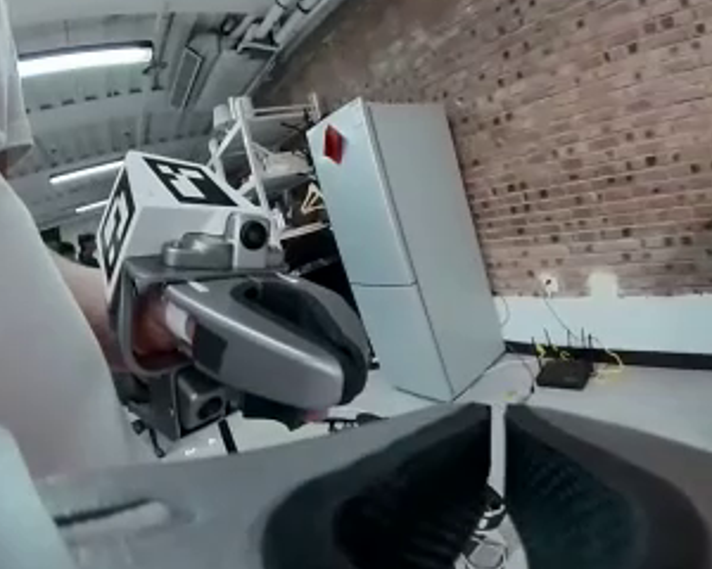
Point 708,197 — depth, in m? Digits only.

0.891

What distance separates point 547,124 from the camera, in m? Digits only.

1.358

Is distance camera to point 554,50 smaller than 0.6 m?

No.

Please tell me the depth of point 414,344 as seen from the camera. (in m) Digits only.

1.810

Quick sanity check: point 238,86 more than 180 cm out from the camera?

Yes.

